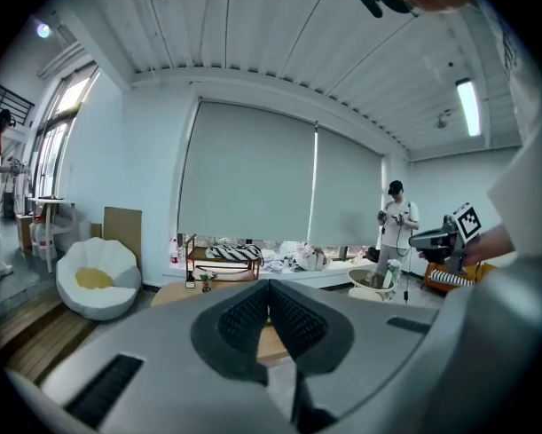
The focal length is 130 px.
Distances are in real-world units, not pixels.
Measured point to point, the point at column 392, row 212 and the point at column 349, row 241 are 2.9 feet apart.
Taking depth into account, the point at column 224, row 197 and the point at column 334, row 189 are 5.2 feet apart.
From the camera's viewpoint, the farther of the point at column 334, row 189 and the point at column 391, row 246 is the point at column 334, row 189.
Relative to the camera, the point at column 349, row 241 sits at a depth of 6.9 feet.
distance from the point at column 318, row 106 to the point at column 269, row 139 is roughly 2.9 feet
